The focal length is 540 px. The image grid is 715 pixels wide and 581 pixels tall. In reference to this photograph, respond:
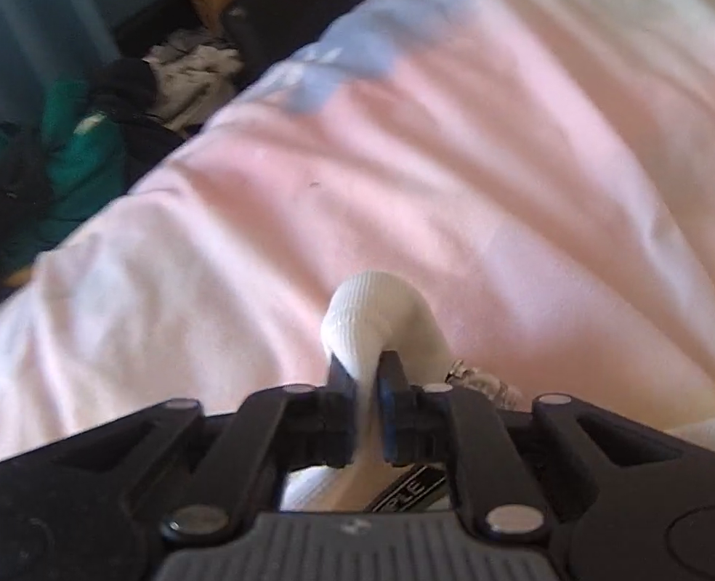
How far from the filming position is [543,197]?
215 millimetres

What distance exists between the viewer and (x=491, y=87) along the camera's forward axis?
0.27 metres

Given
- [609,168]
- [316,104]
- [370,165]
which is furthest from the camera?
[316,104]

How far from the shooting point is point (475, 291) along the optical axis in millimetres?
200

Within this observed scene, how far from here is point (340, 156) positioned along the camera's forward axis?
10.94 inches

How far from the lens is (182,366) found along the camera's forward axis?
22.7 cm

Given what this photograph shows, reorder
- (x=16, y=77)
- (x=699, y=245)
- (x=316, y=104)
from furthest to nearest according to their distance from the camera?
(x=16, y=77) → (x=316, y=104) → (x=699, y=245)

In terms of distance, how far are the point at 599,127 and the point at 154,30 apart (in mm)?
1263

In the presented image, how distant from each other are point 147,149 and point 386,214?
64.6 cm

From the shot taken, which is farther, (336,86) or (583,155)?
(336,86)

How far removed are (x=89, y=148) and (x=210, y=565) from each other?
2.671 ft

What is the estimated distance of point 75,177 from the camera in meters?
0.73

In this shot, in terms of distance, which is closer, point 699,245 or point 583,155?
point 699,245

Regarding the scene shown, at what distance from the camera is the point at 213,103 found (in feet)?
2.83

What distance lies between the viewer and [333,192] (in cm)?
26.2

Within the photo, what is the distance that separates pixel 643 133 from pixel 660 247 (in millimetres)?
71

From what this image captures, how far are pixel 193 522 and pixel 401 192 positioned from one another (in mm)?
203

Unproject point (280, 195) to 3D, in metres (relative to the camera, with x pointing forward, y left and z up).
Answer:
(0.275, 0.040, 0.049)

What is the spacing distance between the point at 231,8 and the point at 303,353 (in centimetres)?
68.7

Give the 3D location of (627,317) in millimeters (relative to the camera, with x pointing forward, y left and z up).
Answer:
(169, -92, -11)

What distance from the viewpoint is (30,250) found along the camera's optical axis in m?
0.71

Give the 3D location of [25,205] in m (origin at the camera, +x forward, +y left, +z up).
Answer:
(0.705, 0.505, 0.117)

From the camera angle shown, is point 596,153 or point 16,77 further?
point 16,77
